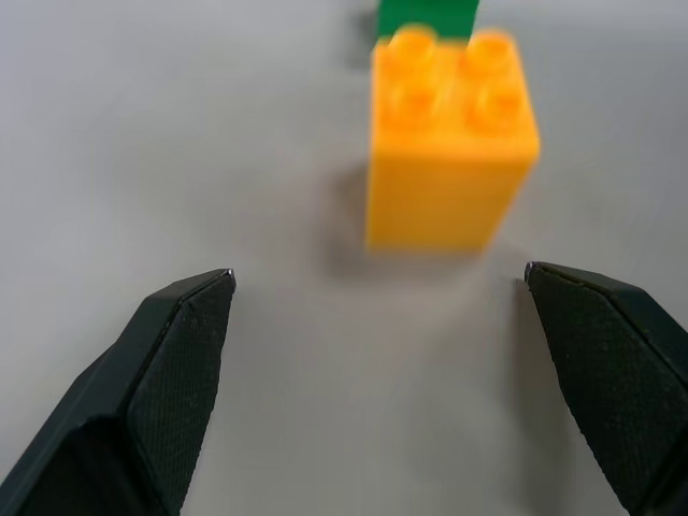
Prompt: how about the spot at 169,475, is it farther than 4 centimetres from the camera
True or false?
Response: True

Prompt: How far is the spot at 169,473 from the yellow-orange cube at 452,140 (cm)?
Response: 7.3 centimetres

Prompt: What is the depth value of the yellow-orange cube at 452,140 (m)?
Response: 0.079 metres

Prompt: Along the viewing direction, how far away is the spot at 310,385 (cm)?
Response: 8.9 centimetres

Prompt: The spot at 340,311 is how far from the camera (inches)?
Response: 3.9 inches

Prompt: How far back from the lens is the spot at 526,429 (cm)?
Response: 8.6 centimetres

